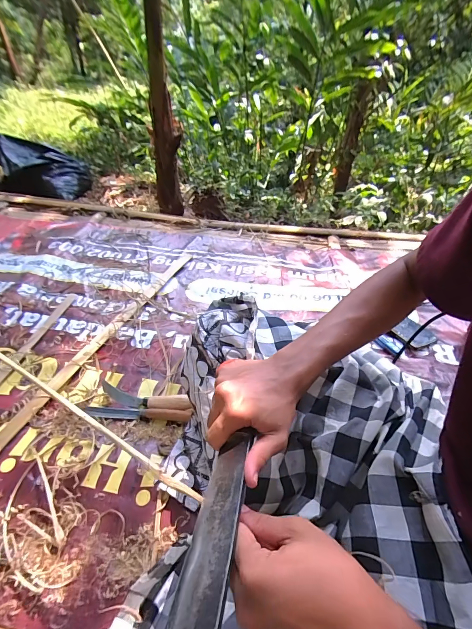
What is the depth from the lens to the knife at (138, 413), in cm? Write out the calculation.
Opposite edges: (87, 413), (190, 416)
Physical span across the line of sight ≈ 18.6 cm
Span in the image = √((190 − 87)² + (416 − 413)²) = 103 px
Focal length ≈ 320 px
Distance = focal length × physical span / span in the image = 320 × 18.6 / 103 = 57.8 cm
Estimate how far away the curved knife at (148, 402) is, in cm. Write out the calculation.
Opposite edges: (103, 391), (192, 406)
Physical span across the line of sight ≈ 16.8 cm
Span in the image = √((192 − 103)² + (406 − 391)²) = 90 px
Distance = focal length × physical span / span in the image = 320 × 16.8 / 90 = 59.7 cm
